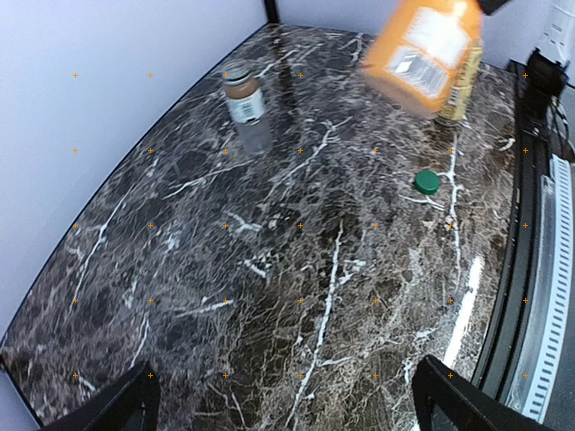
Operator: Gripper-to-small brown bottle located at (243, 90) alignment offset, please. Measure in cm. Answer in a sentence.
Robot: The horizontal and vertical correction to target the small brown bottle located at (243, 90) is 5.7 centimeters to the left and 8.4 centimeters up.
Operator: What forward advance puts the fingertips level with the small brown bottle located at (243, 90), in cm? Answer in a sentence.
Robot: The remaining forward travel before the fingers are even with the small brown bottle located at (243, 90) is 37.8 centimeters.
